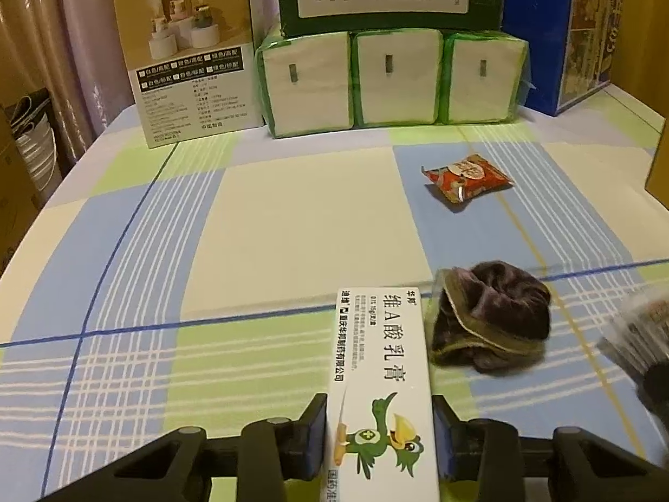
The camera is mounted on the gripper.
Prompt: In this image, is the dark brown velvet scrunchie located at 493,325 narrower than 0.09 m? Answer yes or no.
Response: yes

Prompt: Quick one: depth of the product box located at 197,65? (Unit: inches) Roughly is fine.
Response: It's roughly 12 in from the lens.

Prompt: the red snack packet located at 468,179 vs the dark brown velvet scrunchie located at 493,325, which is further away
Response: I'd go with the red snack packet.

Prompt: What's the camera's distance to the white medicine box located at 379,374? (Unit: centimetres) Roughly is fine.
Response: Estimated at 15 cm.

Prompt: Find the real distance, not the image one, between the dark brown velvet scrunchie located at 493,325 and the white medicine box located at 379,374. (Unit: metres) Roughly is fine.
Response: Just about 0.06 m.

